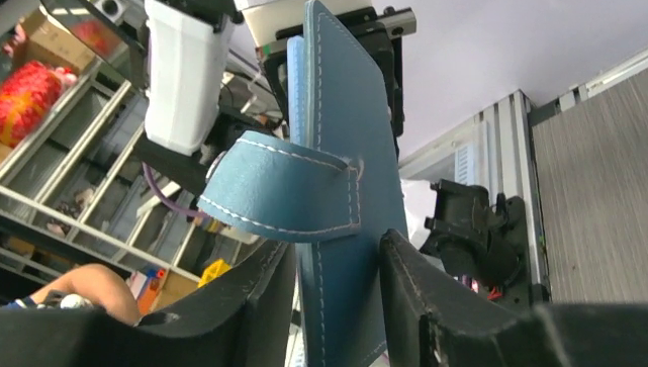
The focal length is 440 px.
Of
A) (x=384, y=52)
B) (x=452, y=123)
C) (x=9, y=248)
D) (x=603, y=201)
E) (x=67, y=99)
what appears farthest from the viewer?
(x=67, y=99)

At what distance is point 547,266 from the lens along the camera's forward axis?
0.502 m

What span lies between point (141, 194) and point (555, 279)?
383.7cm

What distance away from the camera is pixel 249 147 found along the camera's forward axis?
104 mm

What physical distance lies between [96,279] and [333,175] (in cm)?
96.3

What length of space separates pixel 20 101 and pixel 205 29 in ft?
12.497

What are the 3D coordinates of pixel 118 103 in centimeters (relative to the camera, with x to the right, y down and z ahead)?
(-183.2, -71.6, 398.2)

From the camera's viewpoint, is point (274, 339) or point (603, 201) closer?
point (274, 339)

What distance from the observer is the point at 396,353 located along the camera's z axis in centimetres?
10.0

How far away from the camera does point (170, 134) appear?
1.372ft

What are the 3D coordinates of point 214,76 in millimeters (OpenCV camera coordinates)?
(-89, -88, 364)

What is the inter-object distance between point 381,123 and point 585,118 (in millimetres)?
515

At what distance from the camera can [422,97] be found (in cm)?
75.5

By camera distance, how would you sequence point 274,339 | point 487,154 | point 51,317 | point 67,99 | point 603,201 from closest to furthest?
1. point 51,317
2. point 274,339
3. point 603,201
4. point 487,154
5. point 67,99

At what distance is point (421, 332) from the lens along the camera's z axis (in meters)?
0.069

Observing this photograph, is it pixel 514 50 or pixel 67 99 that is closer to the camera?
pixel 514 50

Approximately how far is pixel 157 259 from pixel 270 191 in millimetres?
3788

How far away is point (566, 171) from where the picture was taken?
1.761ft

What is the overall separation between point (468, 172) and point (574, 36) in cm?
24.7

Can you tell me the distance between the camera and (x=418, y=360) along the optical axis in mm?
72

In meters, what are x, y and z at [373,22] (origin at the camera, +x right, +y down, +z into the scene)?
(0.025, -0.079, 0.213)

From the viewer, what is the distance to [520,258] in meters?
0.514

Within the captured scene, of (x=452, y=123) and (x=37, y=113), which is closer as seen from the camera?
(x=452, y=123)
